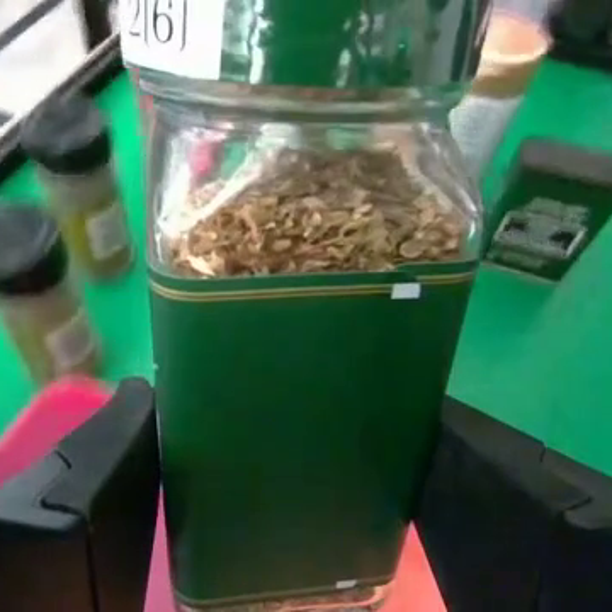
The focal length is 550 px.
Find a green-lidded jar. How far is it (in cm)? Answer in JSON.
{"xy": [313, 247], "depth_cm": 6.4}
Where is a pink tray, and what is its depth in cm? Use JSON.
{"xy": [68, 402], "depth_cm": 24.1}
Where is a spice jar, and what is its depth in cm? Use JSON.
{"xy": [14, 249], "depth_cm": 23.0}
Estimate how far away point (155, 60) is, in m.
0.061
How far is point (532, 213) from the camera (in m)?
0.322
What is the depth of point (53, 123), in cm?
28.0
